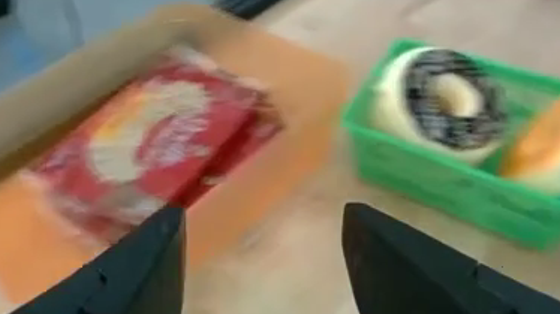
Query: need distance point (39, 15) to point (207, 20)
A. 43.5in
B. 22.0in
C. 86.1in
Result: C.
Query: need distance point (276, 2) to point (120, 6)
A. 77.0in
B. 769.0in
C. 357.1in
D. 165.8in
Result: A.
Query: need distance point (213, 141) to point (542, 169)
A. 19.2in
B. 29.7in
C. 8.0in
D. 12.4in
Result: C.
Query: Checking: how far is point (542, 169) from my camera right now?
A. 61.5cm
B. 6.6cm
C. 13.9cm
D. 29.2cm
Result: D.
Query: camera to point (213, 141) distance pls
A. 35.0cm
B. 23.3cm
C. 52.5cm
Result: A.
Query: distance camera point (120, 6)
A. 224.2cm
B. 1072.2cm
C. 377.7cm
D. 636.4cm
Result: A.
